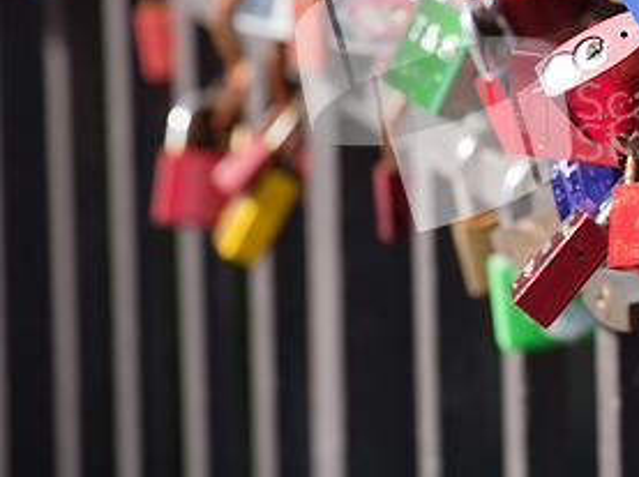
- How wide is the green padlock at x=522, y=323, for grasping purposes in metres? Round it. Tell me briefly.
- Around 0.04 m across.
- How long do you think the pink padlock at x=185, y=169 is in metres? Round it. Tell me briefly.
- close to 0.06 m
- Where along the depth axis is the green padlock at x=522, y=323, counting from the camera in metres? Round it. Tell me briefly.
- Depth: 1.03 m.
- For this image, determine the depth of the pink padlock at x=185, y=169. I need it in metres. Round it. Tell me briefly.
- Depth: 1.31 m.
